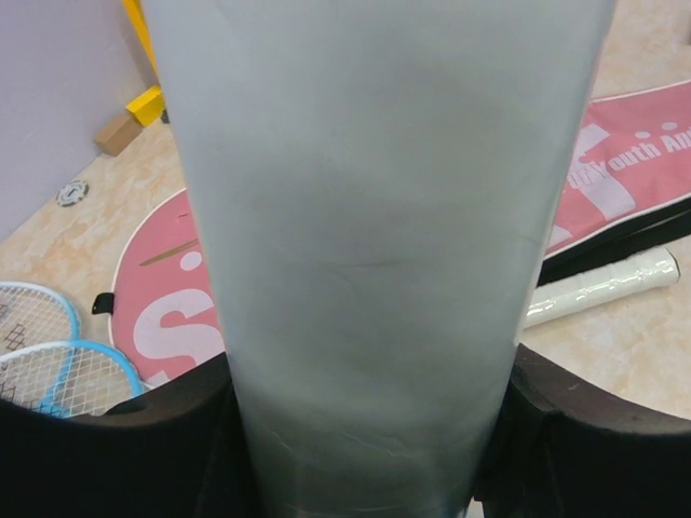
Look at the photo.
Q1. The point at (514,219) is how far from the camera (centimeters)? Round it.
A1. Approximately 6 centimeters.

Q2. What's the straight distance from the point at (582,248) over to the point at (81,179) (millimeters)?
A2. Approximately 578 millimeters.

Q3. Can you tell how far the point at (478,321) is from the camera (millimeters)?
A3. Approximately 67 millimeters.

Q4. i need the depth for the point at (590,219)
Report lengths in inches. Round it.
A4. Approximately 14 inches.

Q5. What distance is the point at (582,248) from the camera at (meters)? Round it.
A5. Approximately 0.36 meters.

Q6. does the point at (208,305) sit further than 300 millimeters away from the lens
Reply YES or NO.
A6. YES.

